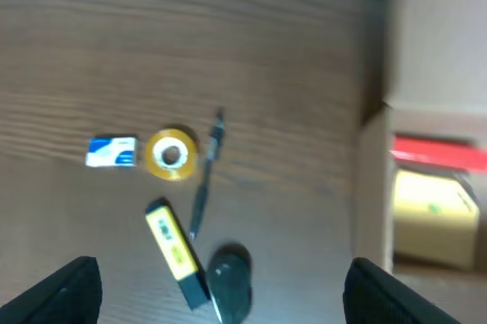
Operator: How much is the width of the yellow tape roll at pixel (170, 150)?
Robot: The span of the yellow tape roll at pixel (170, 150) from edge to edge is 2.2 inches.
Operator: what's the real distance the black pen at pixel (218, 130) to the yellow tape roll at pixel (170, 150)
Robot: The distance of the black pen at pixel (218, 130) from the yellow tape roll at pixel (170, 150) is about 2.3 inches.
